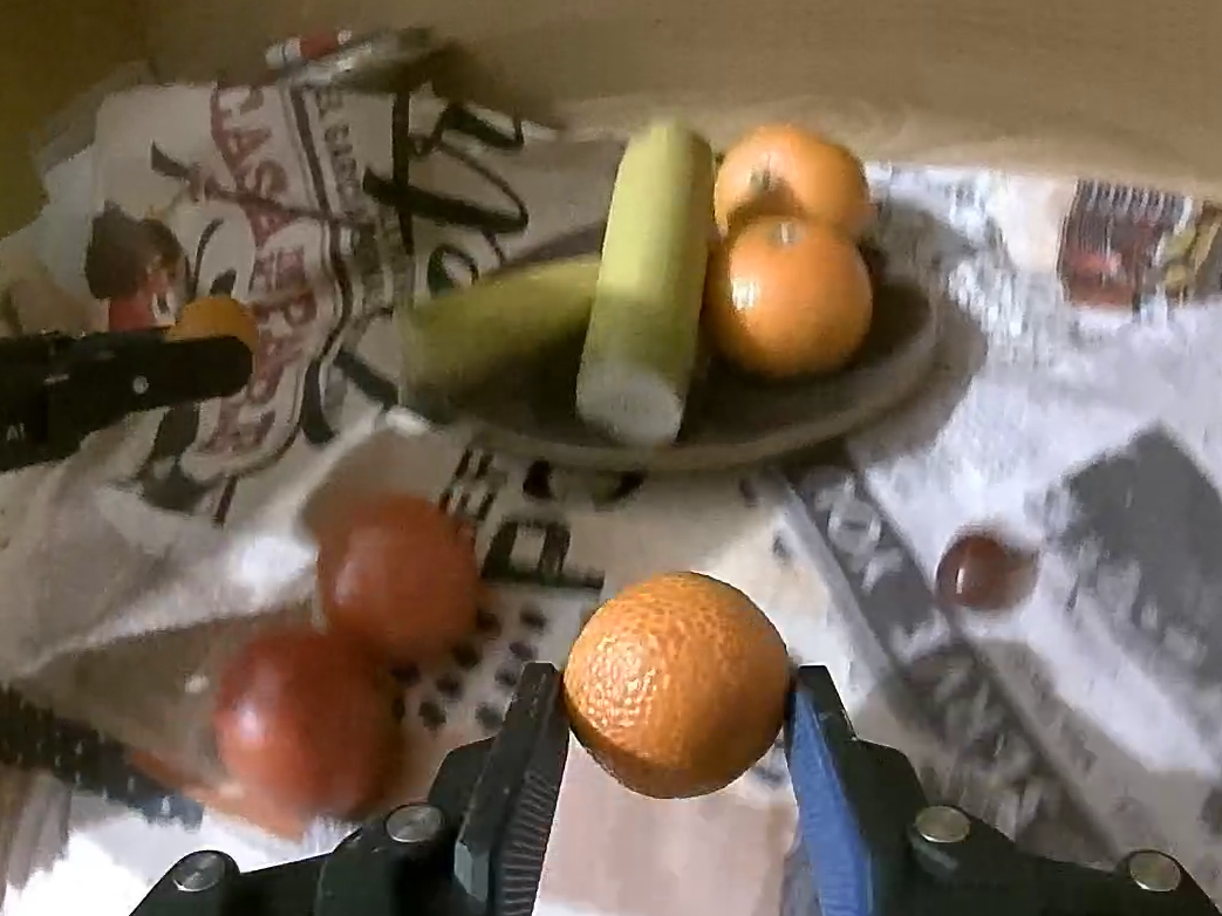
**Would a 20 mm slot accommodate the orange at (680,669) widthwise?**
No.

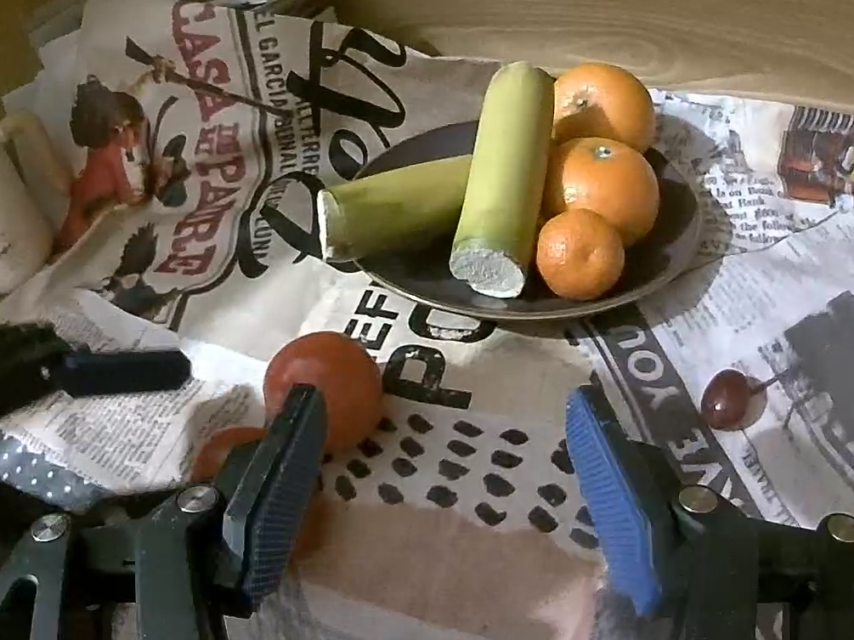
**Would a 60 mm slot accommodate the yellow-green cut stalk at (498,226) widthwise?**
Yes.

